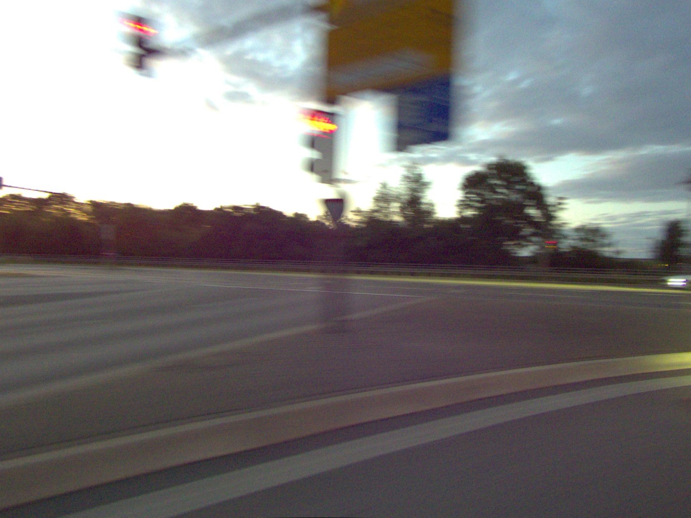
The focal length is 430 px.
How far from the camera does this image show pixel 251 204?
54.7 m

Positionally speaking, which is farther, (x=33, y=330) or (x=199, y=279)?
(x=199, y=279)

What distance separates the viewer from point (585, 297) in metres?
17.7

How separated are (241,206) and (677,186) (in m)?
41.5

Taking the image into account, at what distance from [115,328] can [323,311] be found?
204 inches

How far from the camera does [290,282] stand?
2283 cm

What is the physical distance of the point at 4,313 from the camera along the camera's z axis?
10.4 meters

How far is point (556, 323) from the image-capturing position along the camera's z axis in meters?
9.02

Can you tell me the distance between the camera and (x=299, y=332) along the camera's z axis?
23.9ft

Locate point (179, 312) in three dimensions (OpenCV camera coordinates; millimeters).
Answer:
(-4268, 1316, 10714)

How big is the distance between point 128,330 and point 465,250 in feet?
136

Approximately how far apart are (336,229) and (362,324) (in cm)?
229

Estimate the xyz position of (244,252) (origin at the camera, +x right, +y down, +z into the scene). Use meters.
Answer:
(-12.11, -0.79, 50.40)

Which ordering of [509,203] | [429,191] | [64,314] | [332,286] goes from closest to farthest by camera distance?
[64,314]
[332,286]
[509,203]
[429,191]

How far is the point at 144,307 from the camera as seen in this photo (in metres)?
11.7

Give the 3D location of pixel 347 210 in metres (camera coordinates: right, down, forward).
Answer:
(0.03, -0.76, 6.87)

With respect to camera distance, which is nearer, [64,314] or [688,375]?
[688,375]

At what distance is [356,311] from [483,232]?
32.9 metres

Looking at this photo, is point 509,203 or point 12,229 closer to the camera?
point 509,203

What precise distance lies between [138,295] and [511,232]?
3443cm

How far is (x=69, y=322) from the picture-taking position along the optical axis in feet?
29.2

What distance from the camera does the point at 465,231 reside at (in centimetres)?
4267

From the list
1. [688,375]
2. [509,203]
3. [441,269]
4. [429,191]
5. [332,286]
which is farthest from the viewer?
[429,191]
